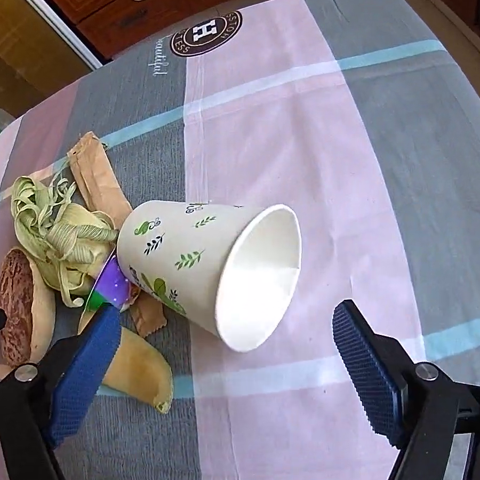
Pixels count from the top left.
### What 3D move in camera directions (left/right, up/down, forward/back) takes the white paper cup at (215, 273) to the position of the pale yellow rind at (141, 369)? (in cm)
4.7 to the left, then 6.8 down, then 5.3 forward

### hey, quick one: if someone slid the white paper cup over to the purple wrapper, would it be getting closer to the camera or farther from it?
farther

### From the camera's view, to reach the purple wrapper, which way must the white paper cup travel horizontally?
left

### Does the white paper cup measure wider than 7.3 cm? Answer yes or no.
no

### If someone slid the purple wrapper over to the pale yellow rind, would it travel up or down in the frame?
down

